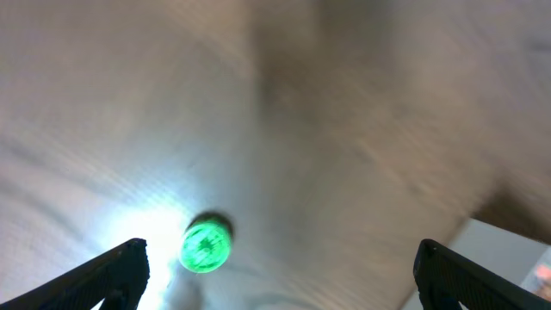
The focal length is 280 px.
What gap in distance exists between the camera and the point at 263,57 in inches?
12.26

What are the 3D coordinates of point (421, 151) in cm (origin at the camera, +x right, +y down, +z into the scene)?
(18.0, -0.6, 34.9)

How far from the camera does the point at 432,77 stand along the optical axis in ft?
1.13

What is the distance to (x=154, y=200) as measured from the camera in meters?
0.30

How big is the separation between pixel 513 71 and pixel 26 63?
1.852ft

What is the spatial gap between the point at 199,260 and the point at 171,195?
76 millimetres

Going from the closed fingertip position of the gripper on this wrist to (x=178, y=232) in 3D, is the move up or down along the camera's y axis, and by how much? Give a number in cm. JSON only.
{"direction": "down", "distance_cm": 5.2}

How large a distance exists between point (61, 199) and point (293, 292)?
0.28 meters

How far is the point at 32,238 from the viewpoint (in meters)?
0.29

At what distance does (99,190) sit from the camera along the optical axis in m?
0.29

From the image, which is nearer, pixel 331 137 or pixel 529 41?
pixel 331 137

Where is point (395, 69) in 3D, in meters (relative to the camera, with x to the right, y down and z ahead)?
(0.142, -0.104, 0.336)

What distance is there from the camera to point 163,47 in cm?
29.5

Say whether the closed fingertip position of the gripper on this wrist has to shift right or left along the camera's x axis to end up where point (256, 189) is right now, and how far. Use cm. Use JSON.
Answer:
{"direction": "left", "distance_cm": 2.3}

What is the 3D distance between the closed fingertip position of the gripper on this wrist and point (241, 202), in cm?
22.9

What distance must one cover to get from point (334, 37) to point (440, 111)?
0.535 ft

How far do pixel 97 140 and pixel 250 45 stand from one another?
192 millimetres

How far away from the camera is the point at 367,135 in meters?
0.34

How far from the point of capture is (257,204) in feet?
1.06

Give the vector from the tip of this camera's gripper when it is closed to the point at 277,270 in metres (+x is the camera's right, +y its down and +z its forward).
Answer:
(0.001, 0.103, 0.237)

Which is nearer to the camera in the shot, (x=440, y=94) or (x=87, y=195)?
(x=87, y=195)

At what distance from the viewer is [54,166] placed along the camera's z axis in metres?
0.29

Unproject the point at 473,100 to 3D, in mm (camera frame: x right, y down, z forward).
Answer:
(252, -71, 355)

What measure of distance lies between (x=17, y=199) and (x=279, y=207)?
0.894 ft

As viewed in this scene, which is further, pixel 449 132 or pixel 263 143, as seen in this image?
pixel 449 132
